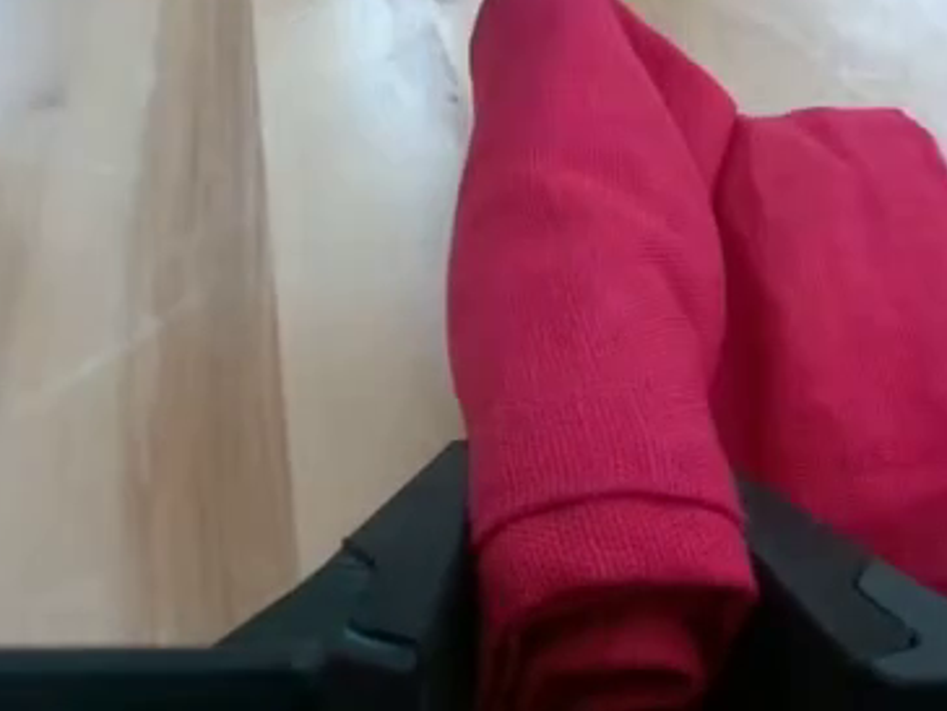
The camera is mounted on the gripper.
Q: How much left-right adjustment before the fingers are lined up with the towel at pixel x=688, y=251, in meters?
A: right 0.011
